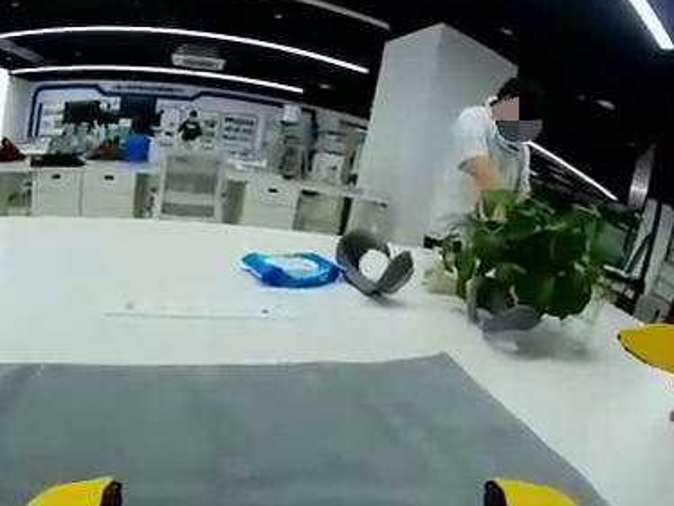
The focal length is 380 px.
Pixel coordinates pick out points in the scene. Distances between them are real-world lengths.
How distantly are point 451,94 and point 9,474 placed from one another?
3832 mm

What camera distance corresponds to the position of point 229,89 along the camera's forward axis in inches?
228.08

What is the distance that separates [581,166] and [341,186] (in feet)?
12.118

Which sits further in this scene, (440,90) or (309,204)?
(309,204)

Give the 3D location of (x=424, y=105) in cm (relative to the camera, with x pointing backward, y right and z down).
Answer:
(-334.9, 81.9, -140.6)

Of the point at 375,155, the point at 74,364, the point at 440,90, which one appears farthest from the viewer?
the point at 375,155

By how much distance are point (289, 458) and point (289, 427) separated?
4.0cm

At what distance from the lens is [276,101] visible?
605.3 cm

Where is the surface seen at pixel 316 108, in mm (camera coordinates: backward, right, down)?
(-6209, -327, -2475)

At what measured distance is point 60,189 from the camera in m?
2.161

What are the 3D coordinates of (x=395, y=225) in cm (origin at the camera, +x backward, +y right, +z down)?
(-336.8, 51.6, -24.5)

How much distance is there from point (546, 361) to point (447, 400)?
0.321 metres

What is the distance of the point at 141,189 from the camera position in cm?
252.5

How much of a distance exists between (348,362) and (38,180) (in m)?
2.751

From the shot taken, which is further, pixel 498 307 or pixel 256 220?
pixel 256 220

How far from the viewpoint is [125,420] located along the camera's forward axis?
0.860ft

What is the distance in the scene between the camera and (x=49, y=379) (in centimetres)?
27.8

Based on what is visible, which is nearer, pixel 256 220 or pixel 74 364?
pixel 74 364

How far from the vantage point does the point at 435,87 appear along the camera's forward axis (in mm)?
3278

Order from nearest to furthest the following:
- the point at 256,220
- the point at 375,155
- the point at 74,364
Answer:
the point at 74,364 → the point at 256,220 → the point at 375,155

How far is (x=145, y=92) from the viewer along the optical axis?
17.514 feet

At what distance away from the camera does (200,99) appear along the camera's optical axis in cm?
568.6

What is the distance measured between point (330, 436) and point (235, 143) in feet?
20.322
